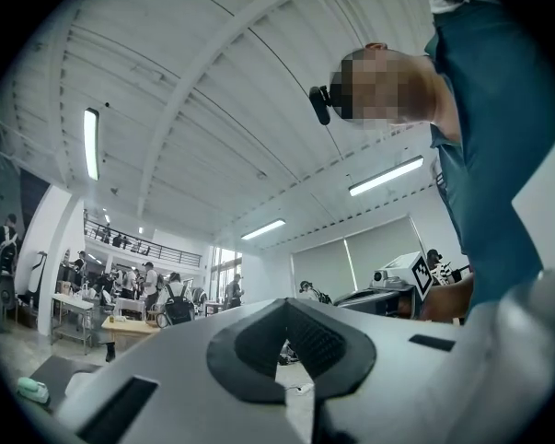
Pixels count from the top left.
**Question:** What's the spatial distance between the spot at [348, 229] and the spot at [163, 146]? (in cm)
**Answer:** about 394 centimetres

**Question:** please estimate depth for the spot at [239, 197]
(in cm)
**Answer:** about 238 centimetres

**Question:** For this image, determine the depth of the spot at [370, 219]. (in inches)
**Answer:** about 118 inches

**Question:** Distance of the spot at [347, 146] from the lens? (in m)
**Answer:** about 1.57 metres

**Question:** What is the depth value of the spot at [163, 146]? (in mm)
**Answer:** about 1363 millimetres

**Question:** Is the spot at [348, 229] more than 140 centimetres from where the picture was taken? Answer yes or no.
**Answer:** yes

